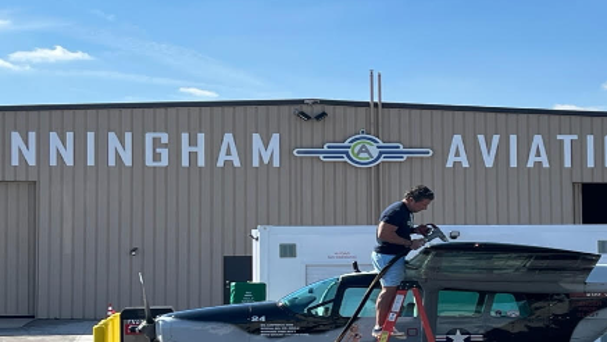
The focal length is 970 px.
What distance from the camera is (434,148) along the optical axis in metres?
29.9

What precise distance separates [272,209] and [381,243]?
1964 cm

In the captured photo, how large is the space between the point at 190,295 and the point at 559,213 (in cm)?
1172

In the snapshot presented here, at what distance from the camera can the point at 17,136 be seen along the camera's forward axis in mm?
30385

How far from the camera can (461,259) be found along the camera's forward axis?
10.6m

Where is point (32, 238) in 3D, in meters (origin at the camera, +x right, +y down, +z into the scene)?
(-8.34, 2.10, 30.91)

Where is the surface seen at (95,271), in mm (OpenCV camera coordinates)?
(-6291, 3066, 30103)

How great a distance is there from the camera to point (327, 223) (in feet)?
97.6

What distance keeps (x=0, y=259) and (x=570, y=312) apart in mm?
23084

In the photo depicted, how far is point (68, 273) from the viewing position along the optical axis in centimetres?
3019

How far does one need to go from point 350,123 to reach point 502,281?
19.0 meters

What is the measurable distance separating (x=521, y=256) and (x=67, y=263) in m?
21.9

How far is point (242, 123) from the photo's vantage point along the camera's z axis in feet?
99.4

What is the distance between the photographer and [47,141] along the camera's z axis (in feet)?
99.6

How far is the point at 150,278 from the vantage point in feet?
97.8

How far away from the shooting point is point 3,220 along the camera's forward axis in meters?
30.9

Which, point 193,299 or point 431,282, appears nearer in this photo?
point 431,282

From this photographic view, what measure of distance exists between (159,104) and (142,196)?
285cm

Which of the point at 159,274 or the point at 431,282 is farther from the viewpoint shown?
the point at 159,274

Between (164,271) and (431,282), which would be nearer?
(431,282)

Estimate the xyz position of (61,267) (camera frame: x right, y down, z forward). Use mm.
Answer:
(-7306, 2944, 30235)
